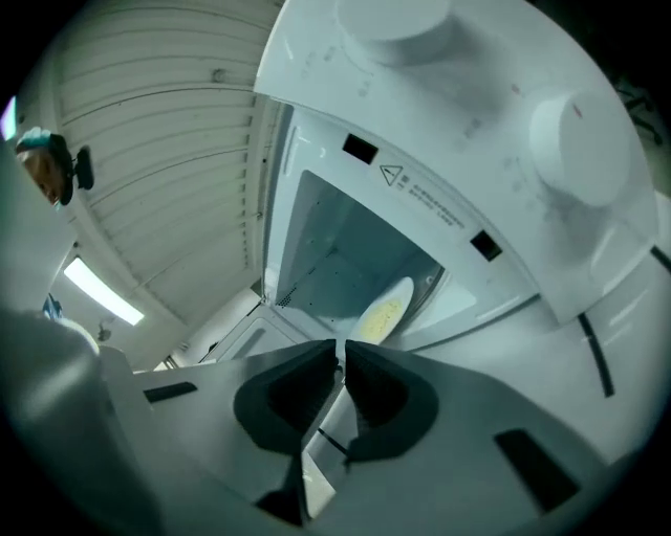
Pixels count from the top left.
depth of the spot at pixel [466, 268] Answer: Approximately 9.2 centimeters.
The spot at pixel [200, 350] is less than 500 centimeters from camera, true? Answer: Yes.
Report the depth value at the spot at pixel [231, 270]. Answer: Depth: 303.0 centimeters.
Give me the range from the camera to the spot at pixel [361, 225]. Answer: Depth: 39.8 centimeters.
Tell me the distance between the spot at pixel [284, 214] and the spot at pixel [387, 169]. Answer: It comes to 10.5 centimeters.
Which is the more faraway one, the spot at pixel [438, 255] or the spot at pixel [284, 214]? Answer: The spot at pixel [284, 214], by depth.
